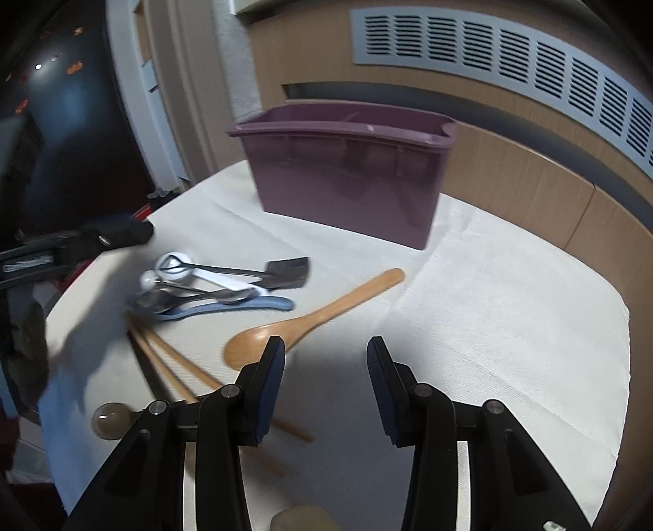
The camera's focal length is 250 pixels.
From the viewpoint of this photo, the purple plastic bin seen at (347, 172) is 7.2in away.
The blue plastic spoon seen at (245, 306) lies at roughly 7.4in from the camera.
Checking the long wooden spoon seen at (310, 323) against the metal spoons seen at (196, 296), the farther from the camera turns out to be the metal spoons.
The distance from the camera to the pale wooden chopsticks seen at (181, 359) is 6.2in.
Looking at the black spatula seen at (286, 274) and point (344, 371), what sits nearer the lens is point (344, 371).
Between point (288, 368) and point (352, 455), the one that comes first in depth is point (352, 455).
